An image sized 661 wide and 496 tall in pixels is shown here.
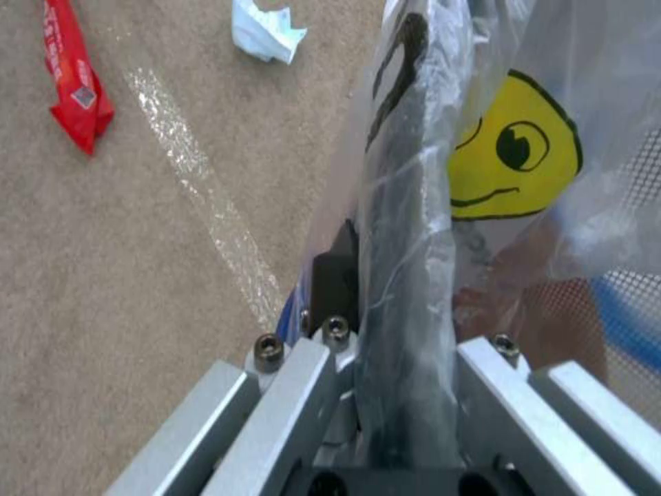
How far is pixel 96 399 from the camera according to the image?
1.176 feet

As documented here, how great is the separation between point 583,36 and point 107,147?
49.2 cm

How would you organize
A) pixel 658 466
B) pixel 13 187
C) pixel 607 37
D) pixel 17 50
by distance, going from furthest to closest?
1. pixel 17 50
2. pixel 13 187
3. pixel 607 37
4. pixel 658 466

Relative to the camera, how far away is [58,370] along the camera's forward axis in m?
0.358

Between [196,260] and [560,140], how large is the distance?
38.7cm

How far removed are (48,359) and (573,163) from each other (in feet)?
1.569

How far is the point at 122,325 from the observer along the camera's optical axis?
1.254 feet

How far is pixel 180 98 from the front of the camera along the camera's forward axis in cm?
47.0

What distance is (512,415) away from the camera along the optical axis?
0.066m

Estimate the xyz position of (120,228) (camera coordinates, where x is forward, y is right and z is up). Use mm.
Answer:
(408, -258, 18)

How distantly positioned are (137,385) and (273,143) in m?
0.287

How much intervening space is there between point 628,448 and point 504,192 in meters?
0.111

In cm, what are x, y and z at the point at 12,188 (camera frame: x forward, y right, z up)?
(39.3, -37.7, 5.3)

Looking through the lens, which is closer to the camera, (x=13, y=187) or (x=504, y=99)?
(x=504, y=99)

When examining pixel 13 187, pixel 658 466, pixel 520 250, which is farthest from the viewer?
pixel 13 187

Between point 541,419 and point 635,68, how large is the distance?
0.423 ft

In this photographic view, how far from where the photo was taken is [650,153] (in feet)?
0.487

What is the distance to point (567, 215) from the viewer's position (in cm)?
17.3

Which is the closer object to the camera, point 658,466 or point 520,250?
point 658,466

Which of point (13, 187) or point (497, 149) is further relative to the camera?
point (13, 187)

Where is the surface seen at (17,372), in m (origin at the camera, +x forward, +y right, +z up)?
(0.349, -0.329, -0.098)

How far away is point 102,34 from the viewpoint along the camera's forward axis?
0.469 m

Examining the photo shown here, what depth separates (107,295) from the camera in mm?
386
